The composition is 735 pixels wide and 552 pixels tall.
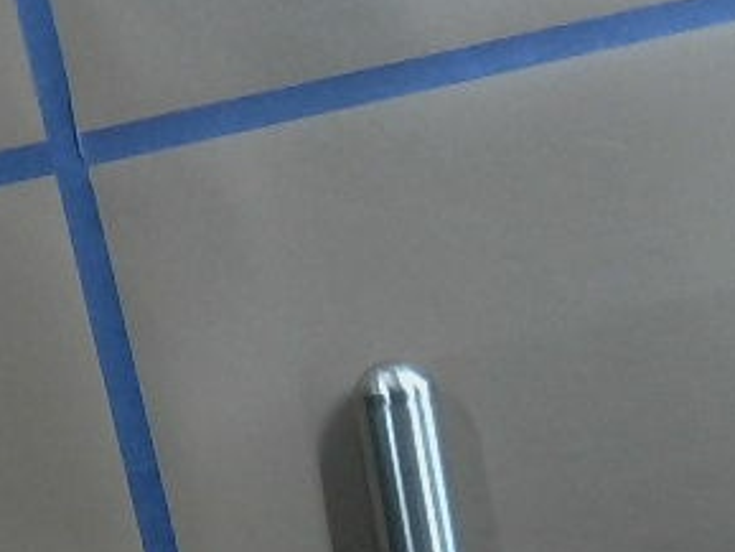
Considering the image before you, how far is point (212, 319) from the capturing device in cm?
34.3

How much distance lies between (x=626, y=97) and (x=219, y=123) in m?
0.120

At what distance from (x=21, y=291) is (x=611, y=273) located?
0.568 feet

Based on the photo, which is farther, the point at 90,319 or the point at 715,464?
the point at 715,464

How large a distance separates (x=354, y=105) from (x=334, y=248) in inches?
1.65

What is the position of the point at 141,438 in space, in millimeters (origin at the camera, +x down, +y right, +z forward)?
(47, -66, 338)

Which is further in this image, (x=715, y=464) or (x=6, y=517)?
(x=715, y=464)

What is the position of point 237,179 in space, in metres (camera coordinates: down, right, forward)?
(-0.028, -0.038, 0.346)

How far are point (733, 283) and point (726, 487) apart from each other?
6.1 cm

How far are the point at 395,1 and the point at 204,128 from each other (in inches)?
2.63

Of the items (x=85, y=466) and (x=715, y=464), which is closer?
(x=85, y=466)

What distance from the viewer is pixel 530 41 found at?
361 millimetres

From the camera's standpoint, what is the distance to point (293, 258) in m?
0.347

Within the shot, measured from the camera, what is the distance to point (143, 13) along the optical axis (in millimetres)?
345

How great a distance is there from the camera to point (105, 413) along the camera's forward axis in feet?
1.104

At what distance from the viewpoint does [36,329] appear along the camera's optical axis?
335 mm

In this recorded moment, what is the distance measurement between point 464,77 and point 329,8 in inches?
1.74

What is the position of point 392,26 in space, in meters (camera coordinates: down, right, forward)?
(-0.072, 0.007, 0.355)

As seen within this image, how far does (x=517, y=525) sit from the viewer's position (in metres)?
0.351

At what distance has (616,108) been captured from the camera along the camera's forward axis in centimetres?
36.3

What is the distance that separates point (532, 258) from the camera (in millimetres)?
357
